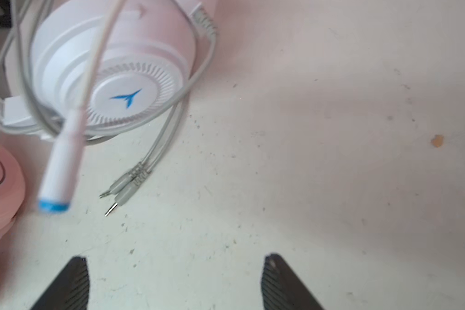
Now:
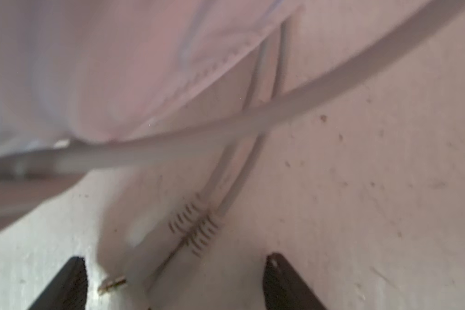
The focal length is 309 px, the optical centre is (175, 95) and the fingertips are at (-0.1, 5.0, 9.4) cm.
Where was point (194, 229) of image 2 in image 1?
[138, 173]
